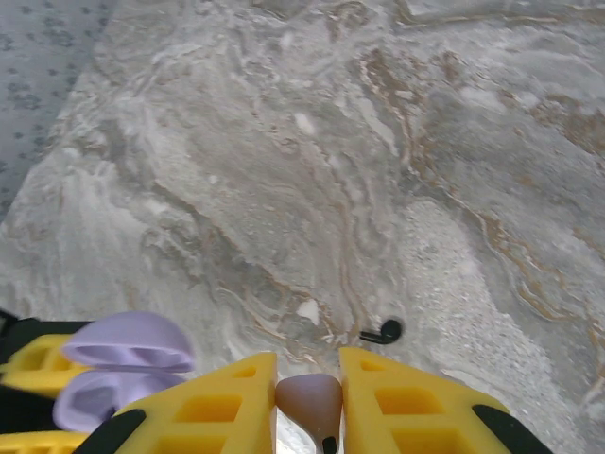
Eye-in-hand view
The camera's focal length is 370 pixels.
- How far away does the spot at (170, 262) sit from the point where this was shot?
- Looks like 0.388m.
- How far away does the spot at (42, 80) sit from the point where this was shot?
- Looks like 0.586m.
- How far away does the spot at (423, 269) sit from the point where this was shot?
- Looks like 0.277m.
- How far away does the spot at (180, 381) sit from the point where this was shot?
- Looks like 0.136m.
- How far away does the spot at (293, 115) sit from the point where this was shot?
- Looks like 0.370m.
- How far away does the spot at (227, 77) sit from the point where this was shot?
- Looks like 0.427m.
